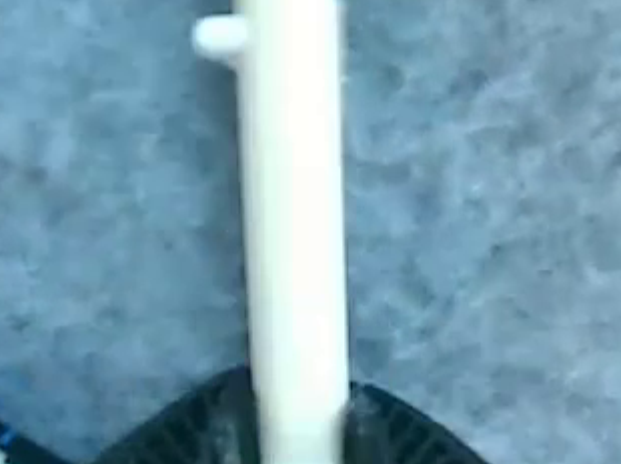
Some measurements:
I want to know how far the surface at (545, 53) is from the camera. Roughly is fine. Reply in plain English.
The depth of the surface at (545, 53) is 11 centimetres.
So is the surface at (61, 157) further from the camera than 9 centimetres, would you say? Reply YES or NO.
YES
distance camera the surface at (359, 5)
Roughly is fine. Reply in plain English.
The estimated depth of the surface at (359, 5) from the camera is 11 centimetres.
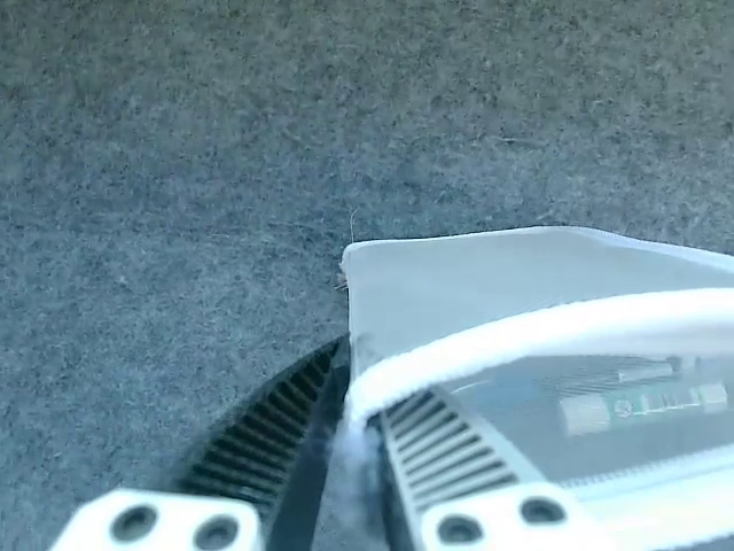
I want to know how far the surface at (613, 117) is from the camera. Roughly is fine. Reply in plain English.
The depth of the surface at (613, 117) is 28 centimetres.
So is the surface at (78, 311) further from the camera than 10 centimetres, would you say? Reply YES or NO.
YES
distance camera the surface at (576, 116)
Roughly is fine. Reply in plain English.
The estimated depth of the surface at (576, 116) from the camera is 28 centimetres.
